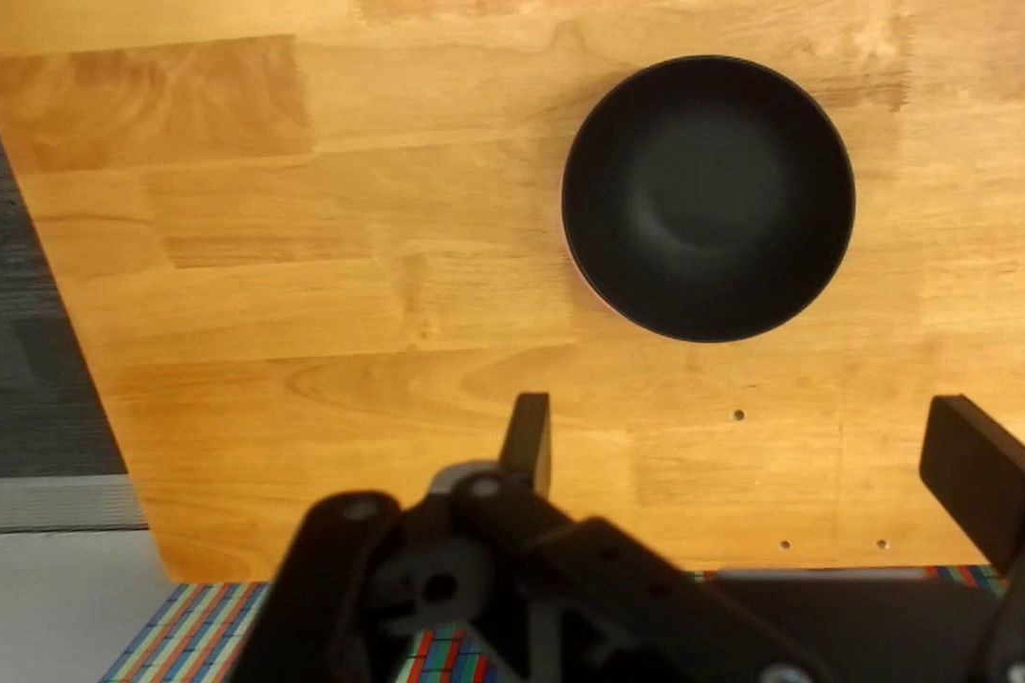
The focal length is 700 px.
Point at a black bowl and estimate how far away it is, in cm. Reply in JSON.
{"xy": [707, 198], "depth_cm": 47.8}
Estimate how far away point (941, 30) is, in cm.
44.3
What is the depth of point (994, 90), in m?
0.455
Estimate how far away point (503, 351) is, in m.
0.539
